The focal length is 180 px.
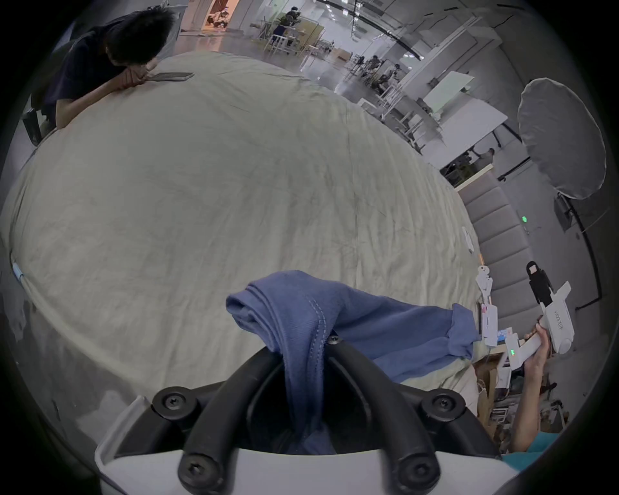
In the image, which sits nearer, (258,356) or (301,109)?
(258,356)

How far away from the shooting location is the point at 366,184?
41.0 centimetres

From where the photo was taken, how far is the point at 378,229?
1.181 feet

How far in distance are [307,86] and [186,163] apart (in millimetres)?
704

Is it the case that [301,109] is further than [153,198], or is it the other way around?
[301,109]

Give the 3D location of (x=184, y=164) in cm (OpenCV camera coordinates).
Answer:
(-19.1, -12.8, 21.8)

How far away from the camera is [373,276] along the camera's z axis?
302mm

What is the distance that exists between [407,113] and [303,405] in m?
5.370

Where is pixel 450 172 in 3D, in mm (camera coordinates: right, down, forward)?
(3099, -1679, 3052)

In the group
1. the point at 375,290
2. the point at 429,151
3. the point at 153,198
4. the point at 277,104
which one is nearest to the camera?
the point at 153,198

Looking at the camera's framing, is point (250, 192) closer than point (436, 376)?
Yes

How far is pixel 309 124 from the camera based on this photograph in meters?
0.421

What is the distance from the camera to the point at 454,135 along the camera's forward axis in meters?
2.060

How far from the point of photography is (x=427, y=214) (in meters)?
0.543

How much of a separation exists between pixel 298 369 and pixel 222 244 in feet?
0.578

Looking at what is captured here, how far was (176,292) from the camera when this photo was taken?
0.529 ft

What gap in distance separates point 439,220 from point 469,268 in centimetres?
29.4

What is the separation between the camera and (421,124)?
2981mm

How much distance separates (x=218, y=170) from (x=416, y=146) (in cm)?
402.6

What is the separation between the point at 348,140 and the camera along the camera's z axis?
0.481m

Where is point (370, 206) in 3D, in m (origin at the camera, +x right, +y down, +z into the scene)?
(0.132, -0.092, 0.378)

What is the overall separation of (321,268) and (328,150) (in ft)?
0.978

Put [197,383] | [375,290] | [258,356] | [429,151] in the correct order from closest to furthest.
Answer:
[258,356] → [197,383] → [375,290] → [429,151]
